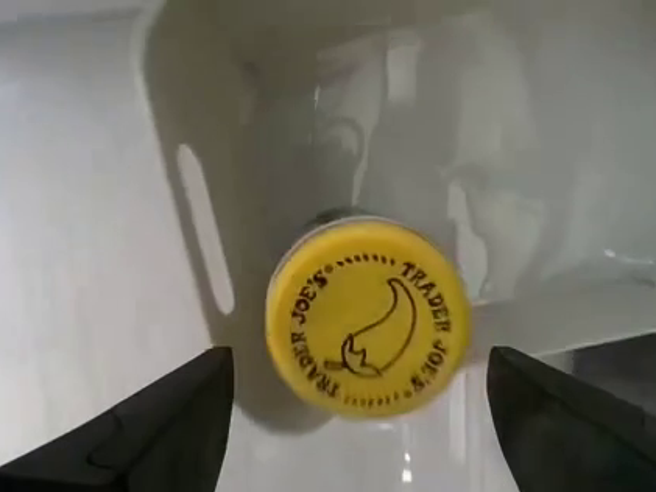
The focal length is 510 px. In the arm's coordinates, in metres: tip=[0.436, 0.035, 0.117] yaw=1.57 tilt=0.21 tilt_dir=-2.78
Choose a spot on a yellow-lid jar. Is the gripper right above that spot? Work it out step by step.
Yellow-lid jar: at (366, 313)
Where the gripper would land: (366, 357)
Error right in the image ≈ 0.000 m
Error up in the image ≈ 0.011 m
Image right, in the arm's axes = (cos(yaw), sin(yaw)) = (cos(1.57), sin(1.57)) = (0.001, 1.000)
Image up, in the arm's axes = (-sin(yaw), cos(yaw)) = (-1.000, 0.001)
Move = error right × image right + error up × image up = 0.000 × (0.001, 1.000) + 0.011 × (-1.000, 0.001) = (-0.011, 0.000) m
Target = tip + move = (0.436, 0.035) + (-0.011, 0.000) = (0.425, 0.035) m
Distance to move = √((-0.011)² + 0.000²) = 0.011 m
Lined up (within 0.02 m)? 0.011 < 0.02, so yes
